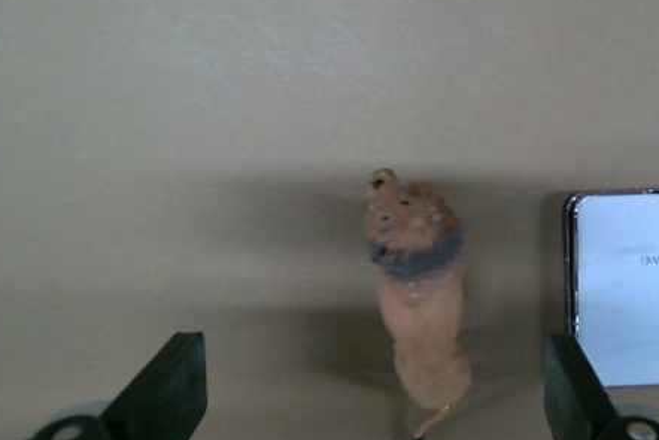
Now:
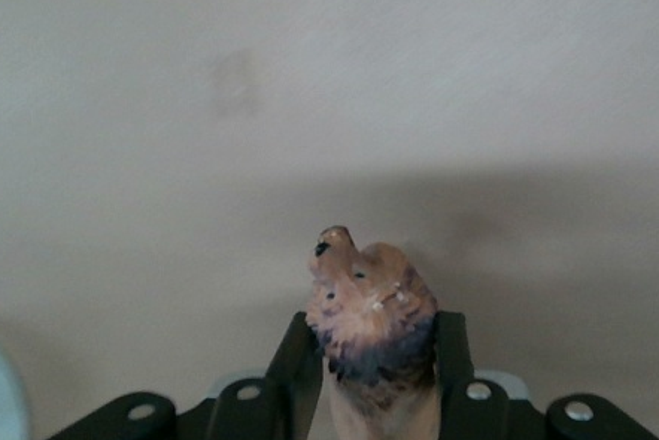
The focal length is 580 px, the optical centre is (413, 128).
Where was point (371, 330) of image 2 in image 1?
moved
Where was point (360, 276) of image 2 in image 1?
moved
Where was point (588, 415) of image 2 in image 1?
on the gripper
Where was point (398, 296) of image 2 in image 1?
moved
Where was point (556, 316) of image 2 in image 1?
out of view
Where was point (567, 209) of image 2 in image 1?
out of view
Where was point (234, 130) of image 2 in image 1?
out of view
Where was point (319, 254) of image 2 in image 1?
moved
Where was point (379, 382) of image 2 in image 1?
moved
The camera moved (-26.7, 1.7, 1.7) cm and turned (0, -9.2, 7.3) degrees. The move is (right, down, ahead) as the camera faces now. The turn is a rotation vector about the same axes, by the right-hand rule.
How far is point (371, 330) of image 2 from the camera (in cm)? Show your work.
In image 1: it moved, so can't triangulate
Estimated depth ≈ 13.8 cm
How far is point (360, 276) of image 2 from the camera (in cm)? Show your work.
In image 1: it moved, so can't triangulate
Estimated depth ≈ 14.4 cm
